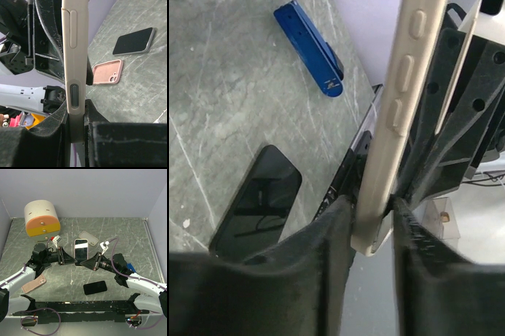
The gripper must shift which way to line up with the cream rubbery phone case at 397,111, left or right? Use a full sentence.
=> With respect to the fingers, the cream rubbery phone case at 397,111 is located on the right.
